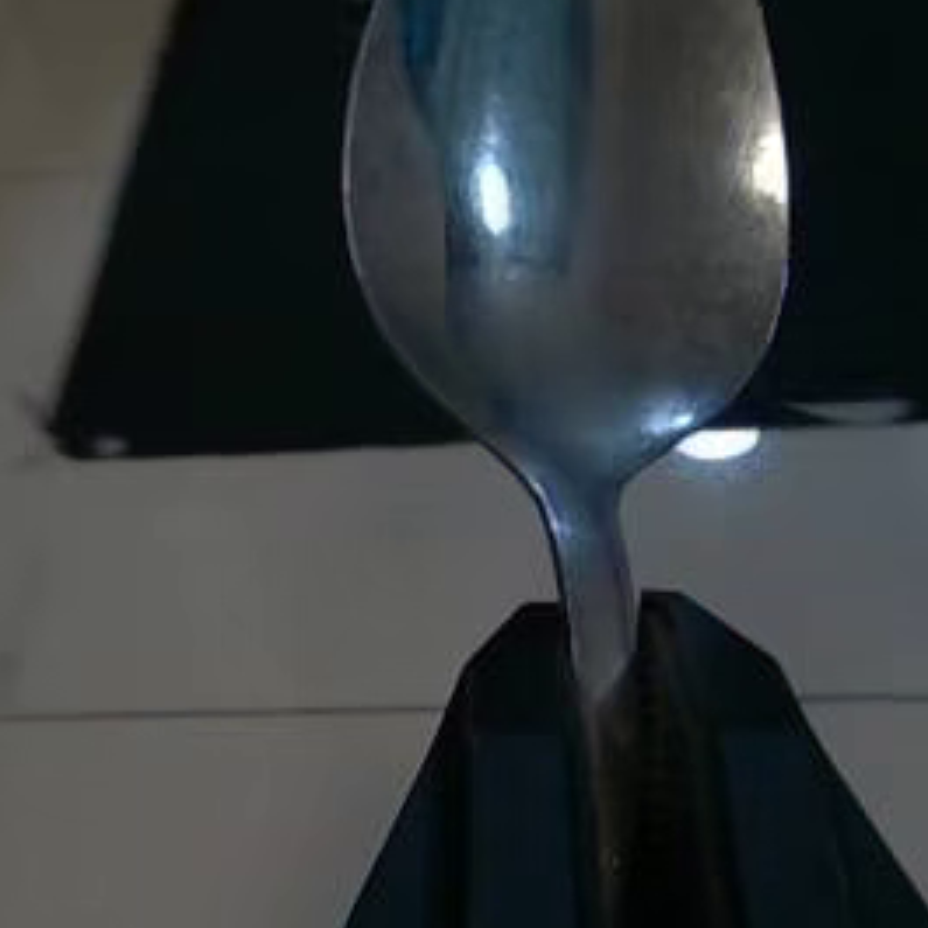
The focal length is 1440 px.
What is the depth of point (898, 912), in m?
0.07
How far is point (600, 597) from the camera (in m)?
0.10
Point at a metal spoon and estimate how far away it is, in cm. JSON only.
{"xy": [569, 169], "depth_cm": 11.9}
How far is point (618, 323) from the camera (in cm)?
11.8
